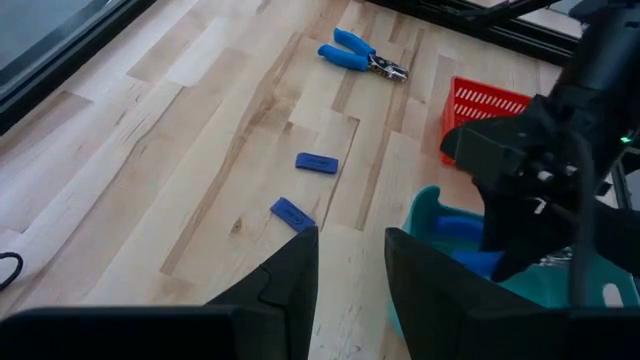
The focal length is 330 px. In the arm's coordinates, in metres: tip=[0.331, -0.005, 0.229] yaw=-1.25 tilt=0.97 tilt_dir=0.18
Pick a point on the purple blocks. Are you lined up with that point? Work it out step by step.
Purple blocks: pixel (315, 163)
Going straight down, the gripper lands at: (287, 344)
Gap right in the image: about 0.019 m
Gap up in the image: about 0.192 m
Image right, in the arm's axes = (cos(yaw), sin(yaw)) = (cos(-1.25), sin(-1.25)) = (0.315, -0.949)
Image up, in the arm's axes = (-sin(yaw), cos(yaw)) = (0.949, 0.315)
Move = gap right * image right + gap up * image up = 0.019 * (0.315, -0.949) + 0.192 * (0.949, 0.315) = (0.188, 0.042) m
New position = tip + move = (0.331, -0.005) + (0.188, 0.042) = (0.519, 0.037) m
Length of the move = sqrt(0.188^2 + 0.042^2) = 0.193 m
Lined up (within 0.02 m)? 0.193 >= 0.02, so no
